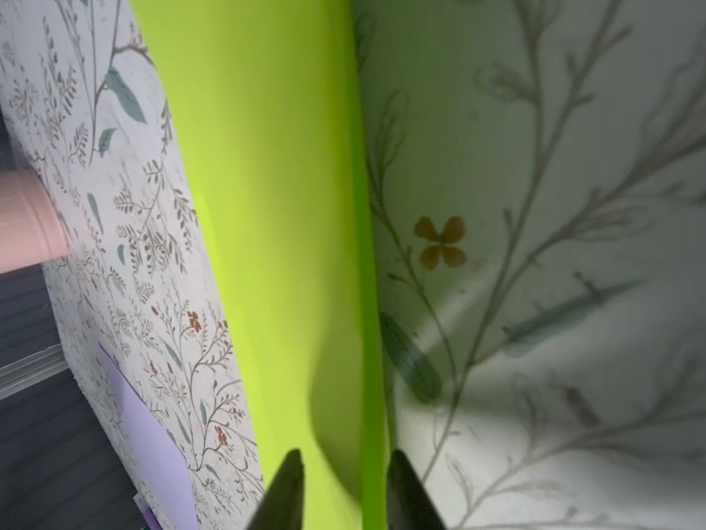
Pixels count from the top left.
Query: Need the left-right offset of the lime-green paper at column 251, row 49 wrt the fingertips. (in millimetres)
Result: left: 29
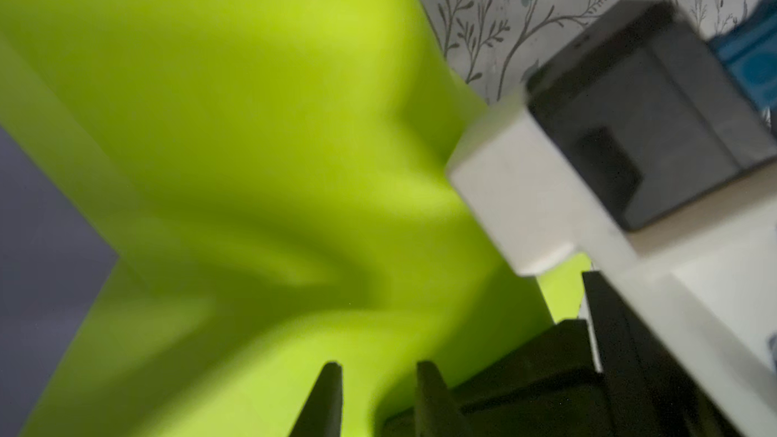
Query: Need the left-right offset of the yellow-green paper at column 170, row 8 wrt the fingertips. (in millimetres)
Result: left: 44
